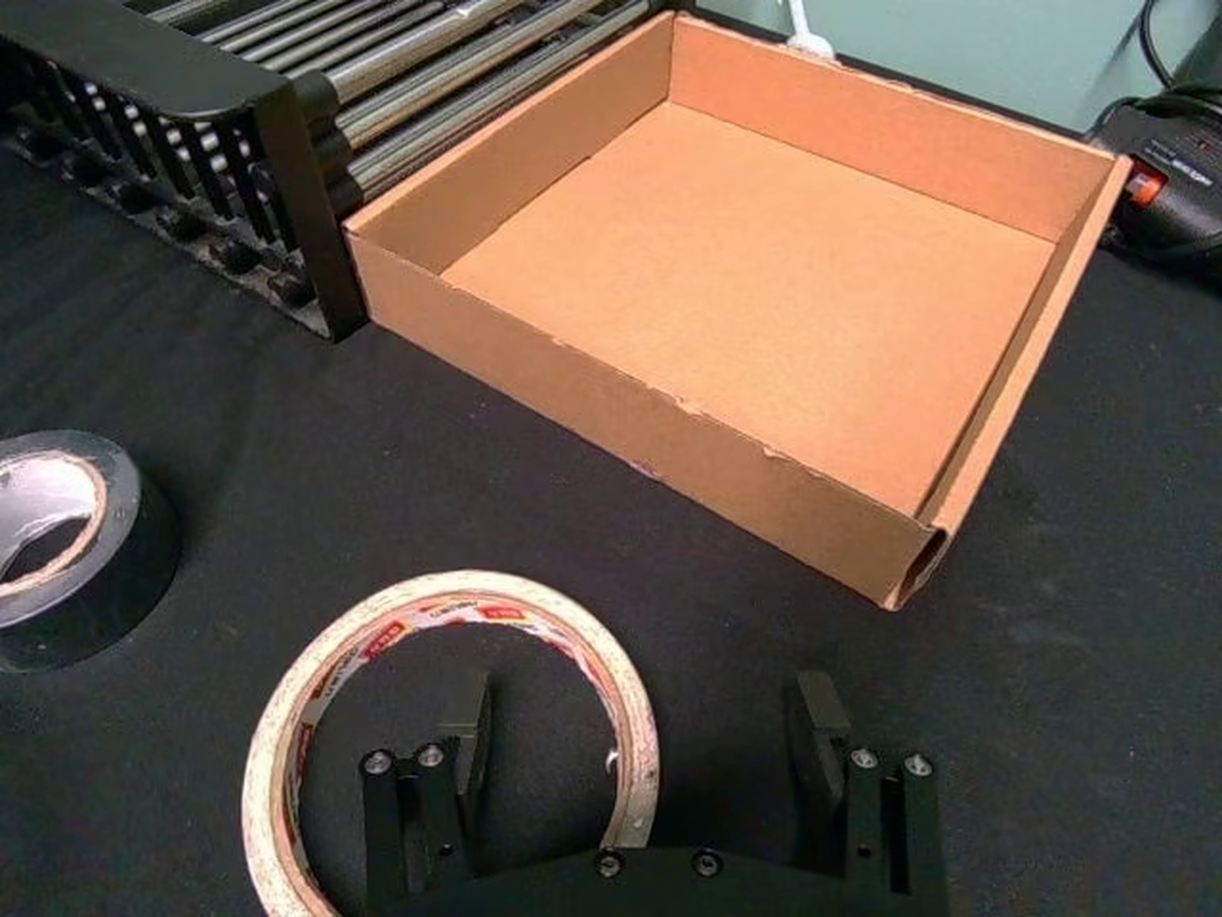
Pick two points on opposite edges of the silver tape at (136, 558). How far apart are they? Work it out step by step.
True size ~ 5.9 cm
Edges: (90, 434), (90, 656)
Apparent size = 656 - 434 = 222 px
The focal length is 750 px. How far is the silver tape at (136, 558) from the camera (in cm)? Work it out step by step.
Distance = focal length * true size / apparent size = 750 * 5.9 / 222 = 19.9 cm
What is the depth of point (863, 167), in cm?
32.7
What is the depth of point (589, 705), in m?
0.186
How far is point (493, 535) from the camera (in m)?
0.215
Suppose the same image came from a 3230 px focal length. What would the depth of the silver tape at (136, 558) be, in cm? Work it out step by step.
Distance = focal length * true size / apparent size = 3230 * 5.9 / 222 = 85.8 cm
